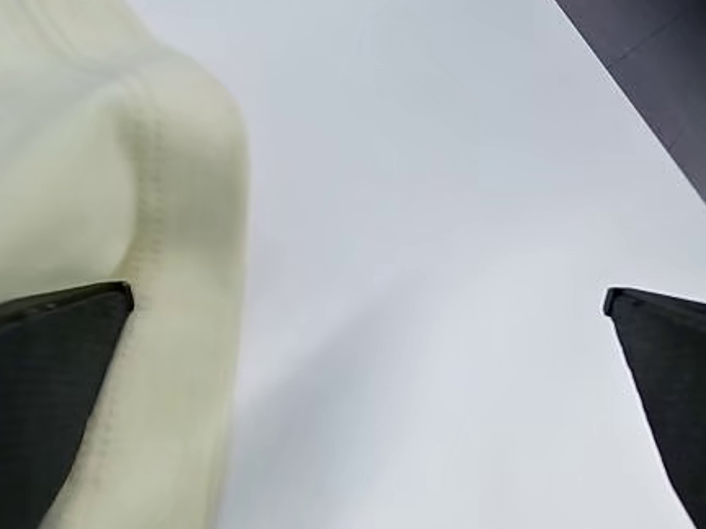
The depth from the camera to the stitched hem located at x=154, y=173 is 0.101 m.
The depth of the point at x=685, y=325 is 0.073 m.
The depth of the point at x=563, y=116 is 0.209 m.
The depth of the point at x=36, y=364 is 0.074 m.
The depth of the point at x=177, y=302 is 0.099 m.
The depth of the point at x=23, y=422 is 0.072 m.
